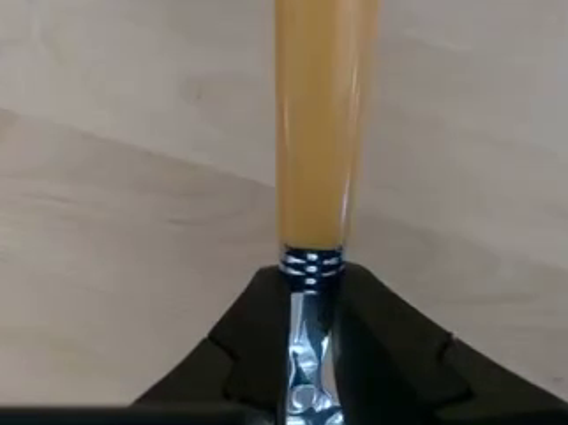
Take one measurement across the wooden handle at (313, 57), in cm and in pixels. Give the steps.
Physical size ≈ 1.4 cm
Opposite edges: (278, 57), (370, 59)
Size in pixels = √((370 - 278)² + (59 - 57)²) = 92 px
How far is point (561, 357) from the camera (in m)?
0.16
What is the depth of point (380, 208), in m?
0.16
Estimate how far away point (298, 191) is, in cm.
9.4
